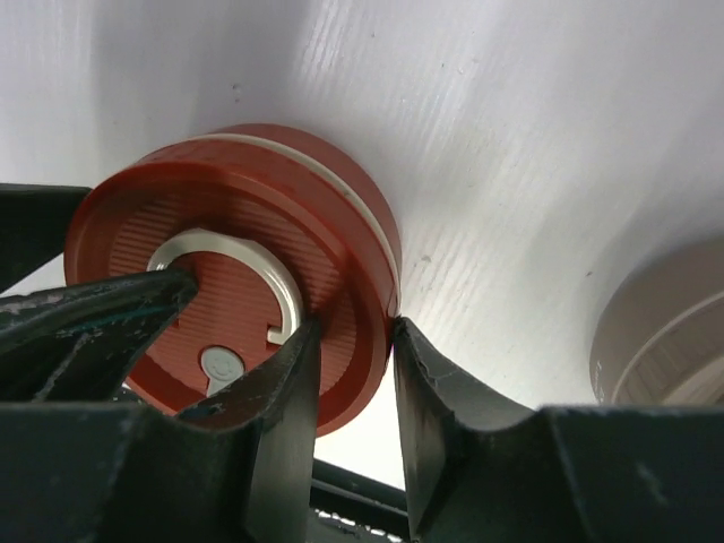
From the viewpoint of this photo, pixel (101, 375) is 4.9 inches away.
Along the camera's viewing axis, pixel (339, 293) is 5.3 inches out.
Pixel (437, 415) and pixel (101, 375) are 4.0 inches apart.
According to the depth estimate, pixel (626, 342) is 6.6 inches from the camera.
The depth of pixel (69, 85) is 7.2 inches.
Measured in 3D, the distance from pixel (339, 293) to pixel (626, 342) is 4.5 inches.
